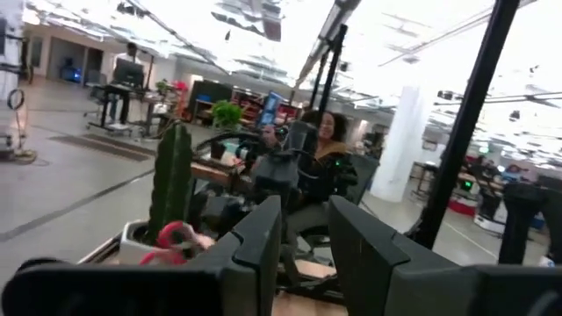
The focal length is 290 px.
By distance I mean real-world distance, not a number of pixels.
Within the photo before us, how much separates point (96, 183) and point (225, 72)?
3.003m

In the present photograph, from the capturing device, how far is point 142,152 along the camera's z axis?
4929mm

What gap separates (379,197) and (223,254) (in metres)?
5.694

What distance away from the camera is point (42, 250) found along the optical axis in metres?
1.889

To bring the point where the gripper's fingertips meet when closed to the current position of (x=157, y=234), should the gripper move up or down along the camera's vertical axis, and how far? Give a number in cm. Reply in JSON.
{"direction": "down", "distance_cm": 12.0}

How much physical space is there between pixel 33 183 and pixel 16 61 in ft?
5.289

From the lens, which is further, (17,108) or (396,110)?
(396,110)

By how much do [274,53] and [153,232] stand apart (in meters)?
4.971

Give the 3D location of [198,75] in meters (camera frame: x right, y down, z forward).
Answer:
(-1.578, -1.589, 5.334)

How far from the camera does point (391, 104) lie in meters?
5.249

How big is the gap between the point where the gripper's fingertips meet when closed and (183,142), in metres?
0.474

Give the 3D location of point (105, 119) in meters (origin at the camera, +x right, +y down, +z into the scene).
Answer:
(-3.334, -0.764, 5.313)

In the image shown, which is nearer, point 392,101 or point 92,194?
point 92,194

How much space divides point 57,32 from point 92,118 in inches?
62.09

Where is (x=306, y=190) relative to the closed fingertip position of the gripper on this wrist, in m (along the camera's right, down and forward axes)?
(0.023, 0.024, 0.297)

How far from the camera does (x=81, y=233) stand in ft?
7.186

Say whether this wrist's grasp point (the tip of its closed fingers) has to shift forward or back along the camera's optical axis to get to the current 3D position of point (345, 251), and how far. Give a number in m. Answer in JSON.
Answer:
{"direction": "back", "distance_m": 0.025}

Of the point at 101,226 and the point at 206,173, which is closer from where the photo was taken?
the point at 206,173

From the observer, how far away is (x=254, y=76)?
17.231ft

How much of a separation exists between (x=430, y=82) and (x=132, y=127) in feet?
18.291

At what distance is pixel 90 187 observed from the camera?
9.989ft

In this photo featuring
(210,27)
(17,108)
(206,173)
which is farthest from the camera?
(210,27)

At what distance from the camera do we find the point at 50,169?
3211 mm

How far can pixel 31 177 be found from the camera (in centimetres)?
289.6

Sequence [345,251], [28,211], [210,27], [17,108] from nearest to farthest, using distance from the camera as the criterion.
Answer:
[345,251]
[28,211]
[17,108]
[210,27]

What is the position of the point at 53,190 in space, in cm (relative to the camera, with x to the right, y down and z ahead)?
(-224.3, 29.8, 274.5)

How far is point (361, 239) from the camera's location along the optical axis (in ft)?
0.236
